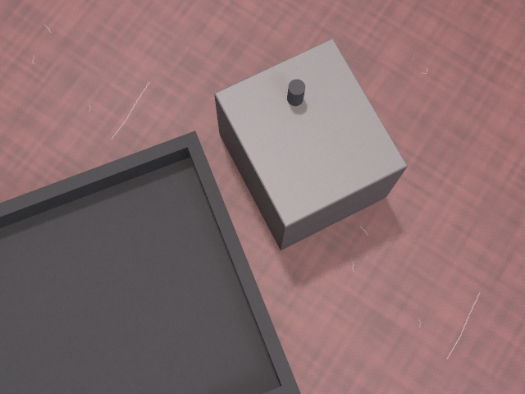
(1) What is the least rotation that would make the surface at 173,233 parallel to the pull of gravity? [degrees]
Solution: 90 degrees
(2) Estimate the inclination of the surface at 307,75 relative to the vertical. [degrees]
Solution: 90 degrees
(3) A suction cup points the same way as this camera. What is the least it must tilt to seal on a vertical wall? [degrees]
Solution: 75 degrees
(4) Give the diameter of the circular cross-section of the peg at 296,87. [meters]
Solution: 0.007 metres
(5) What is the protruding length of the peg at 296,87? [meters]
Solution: 0.012 metres
